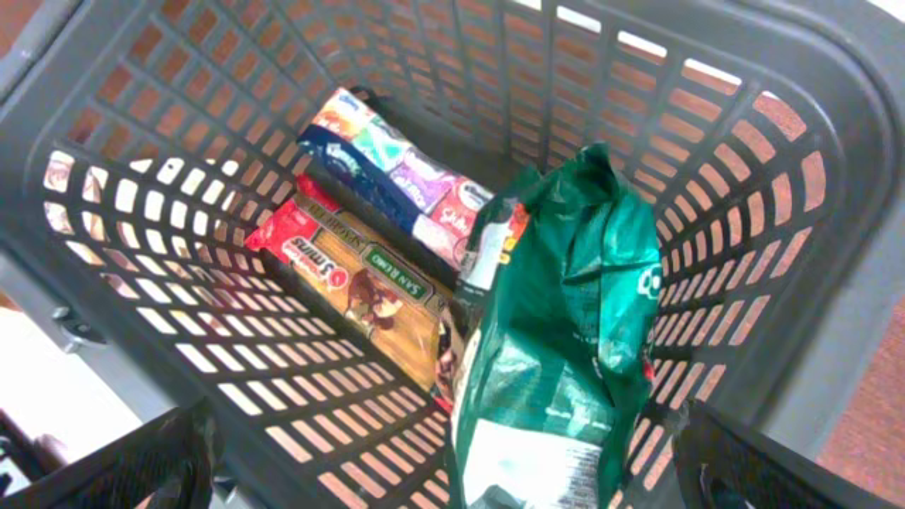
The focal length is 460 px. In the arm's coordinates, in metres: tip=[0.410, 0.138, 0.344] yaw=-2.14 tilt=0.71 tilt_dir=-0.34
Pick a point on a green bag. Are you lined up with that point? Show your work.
Green bag: at (552, 386)
Where the gripper would land, going straight down: (496, 398)
Offset right in the image ≈ 0.024 m
Offset up in the image ≈ 0.006 m
Image right, in the arm's axes = (cos(yaw), sin(yaw)) = (cos(-2.14), sin(-2.14)) = (-0.539, -0.842)
Image up, in the arm's axes = (-sin(yaw), cos(yaw)) = (0.842, -0.539)
Move = offset right × image right + offset up × image up = 0.024 × (-0.539, -0.842) + 0.006 × (0.842, -0.539) = (-0.008, -0.023) m
Target = tip + move = (0.410, 0.138) + (-0.008, -0.023) = (0.402, 0.115) m
Distance to move = √((-0.008)² + (-0.023)²) = 0.024 m
Lined up (within 0.02 m)? 0.024 ≥ 0.02, so no
